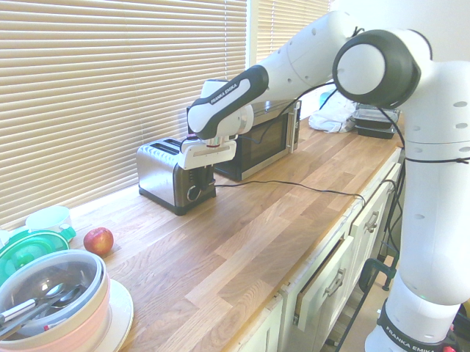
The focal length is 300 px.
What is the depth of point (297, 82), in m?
0.57
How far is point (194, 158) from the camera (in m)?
0.86
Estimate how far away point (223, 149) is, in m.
0.93
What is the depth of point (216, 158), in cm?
91.9
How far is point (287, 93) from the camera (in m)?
0.60
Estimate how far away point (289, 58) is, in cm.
55.8
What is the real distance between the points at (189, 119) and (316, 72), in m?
0.32
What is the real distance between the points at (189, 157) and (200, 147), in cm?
4.3
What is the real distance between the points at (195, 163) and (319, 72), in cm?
45.0
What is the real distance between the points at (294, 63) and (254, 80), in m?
0.08
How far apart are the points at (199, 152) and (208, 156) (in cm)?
3.6
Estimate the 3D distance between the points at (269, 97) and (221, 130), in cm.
16.4
